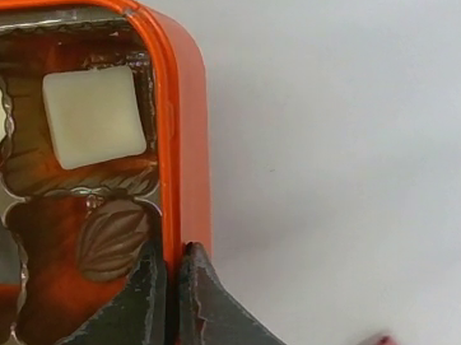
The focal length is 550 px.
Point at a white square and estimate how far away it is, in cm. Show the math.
Location: (91, 103)
Edges: (85, 72), (103, 161)
Span in pixels = √((103 - 85)² + (161 - 72)²) = 91 px
True span ≈ 2.5 cm
Depth = focal length · true span / span in pixels = 550 · 2.5 / 91 = 15.1 cm
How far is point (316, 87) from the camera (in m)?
0.281
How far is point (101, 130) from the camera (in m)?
0.154
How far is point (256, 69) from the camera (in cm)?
27.4
